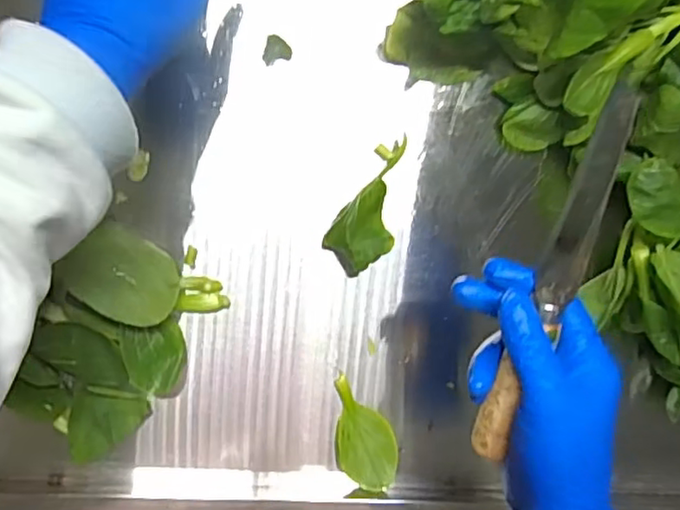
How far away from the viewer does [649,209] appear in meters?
0.377

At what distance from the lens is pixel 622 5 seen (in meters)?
0.318

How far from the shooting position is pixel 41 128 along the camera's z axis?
23.7cm

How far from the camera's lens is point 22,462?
412 millimetres

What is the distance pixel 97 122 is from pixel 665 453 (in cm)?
47.3

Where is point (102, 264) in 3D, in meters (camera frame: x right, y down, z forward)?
(-0.151, 0.006, 0.384)

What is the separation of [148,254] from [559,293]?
0.815 ft

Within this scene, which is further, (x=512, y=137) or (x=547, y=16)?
(x=512, y=137)

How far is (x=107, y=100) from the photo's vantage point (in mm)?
260

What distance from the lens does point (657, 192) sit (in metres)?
0.377

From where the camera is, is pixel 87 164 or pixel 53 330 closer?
pixel 87 164

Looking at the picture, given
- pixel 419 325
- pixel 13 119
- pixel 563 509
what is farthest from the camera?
pixel 419 325

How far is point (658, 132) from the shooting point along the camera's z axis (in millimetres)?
384

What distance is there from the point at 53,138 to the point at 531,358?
238 mm

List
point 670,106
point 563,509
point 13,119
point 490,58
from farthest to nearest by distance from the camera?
1. point 490,58
2. point 670,106
3. point 563,509
4. point 13,119

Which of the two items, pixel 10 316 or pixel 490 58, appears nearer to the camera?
pixel 10 316

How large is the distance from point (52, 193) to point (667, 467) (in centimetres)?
48.2

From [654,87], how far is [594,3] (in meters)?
0.092

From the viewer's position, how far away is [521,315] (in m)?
0.315

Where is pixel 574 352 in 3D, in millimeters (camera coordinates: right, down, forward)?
(118, 49, 323)

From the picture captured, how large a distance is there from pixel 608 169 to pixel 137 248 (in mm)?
278

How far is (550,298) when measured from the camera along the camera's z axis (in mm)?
324

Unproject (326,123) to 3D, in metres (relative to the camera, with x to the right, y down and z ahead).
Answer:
(-0.023, -0.206, 0.965)
